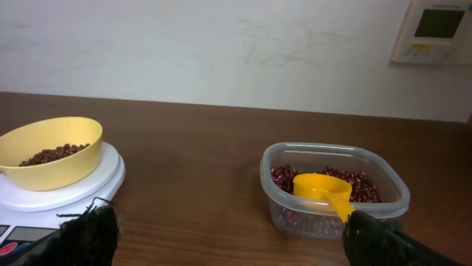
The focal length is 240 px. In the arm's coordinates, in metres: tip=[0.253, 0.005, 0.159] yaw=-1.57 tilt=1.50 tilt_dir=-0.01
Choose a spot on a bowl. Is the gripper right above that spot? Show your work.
Bowl: pixel (51, 174)
Spot straight below the gripper: below the image
Gap right in the image ≈ -0.201 m
Gap up in the image ≈ 0.142 m
Image right, in the arm's axes = (cos(yaw), sin(yaw)) = (cos(-1.57), sin(-1.57)) = (0.001, -1.000)
Image up, in the arm's axes = (-sin(yaw), cos(yaw)) = (1.000, 0.001)
Move = gap right × image right + gap up × image up = -0.201 × (0.001, -1.000) + 0.142 × (1.000, 0.001) = (0.142, 0.201) m
Target = tip + move = (0.253, 0.005) + (0.142, 0.201) = (0.395, 0.206) m
Length of the move = √(0.142² + 0.201²) = 0.246 m
Lined up (within 0.02 m)? 0.246 ≥ 0.02, so no
